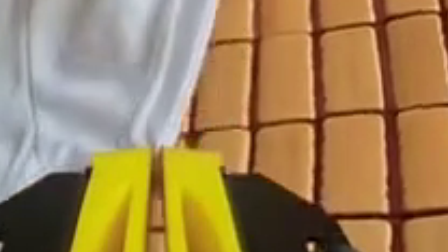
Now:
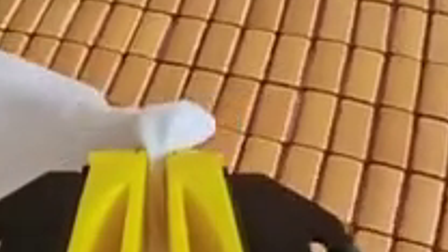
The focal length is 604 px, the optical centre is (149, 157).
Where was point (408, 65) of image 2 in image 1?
out of view
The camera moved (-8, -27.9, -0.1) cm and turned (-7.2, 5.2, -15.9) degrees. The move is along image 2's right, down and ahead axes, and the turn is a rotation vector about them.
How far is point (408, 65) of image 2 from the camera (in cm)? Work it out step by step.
In image 1: out of view, so can't triangulate
Depth by eye ≈ 34.4 cm
